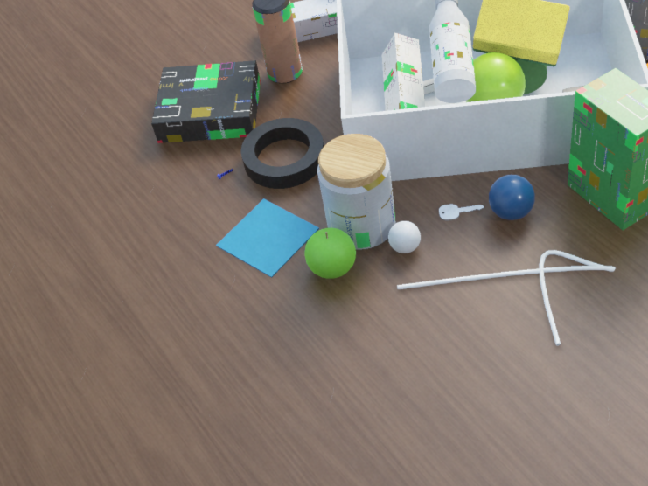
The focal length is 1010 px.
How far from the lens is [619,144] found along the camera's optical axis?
1151 mm

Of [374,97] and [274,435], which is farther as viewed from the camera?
[374,97]

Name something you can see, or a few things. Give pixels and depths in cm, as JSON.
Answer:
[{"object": "jar", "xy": [357, 189], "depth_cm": 118.5}, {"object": "sponge", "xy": [520, 28], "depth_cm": 130.6}, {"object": "key", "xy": [455, 211], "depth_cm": 128.7}, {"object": "can", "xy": [277, 36], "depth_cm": 142.4}]

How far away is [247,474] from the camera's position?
1.087m

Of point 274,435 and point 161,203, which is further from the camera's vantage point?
point 161,203

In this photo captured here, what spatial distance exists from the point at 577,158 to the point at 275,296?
1.342ft

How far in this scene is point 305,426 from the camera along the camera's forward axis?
1116 millimetres

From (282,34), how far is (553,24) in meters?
0.375

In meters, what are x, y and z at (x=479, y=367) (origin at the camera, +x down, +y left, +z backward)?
(0.140, -0.175, -1.136)

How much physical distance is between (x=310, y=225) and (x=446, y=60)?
0.270 m

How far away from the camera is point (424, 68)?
1472 mm

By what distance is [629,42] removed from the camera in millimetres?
1301

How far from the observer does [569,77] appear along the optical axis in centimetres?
142.1

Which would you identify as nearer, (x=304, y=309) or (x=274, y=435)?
(x=274, y=435)

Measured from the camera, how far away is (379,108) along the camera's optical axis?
142.9 centimetres

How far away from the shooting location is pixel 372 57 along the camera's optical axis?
150.3 centimetres

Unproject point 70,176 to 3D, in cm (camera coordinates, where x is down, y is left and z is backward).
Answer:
(-9.4, 35.7, -142.4)

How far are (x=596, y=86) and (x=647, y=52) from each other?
28.3 centimetres
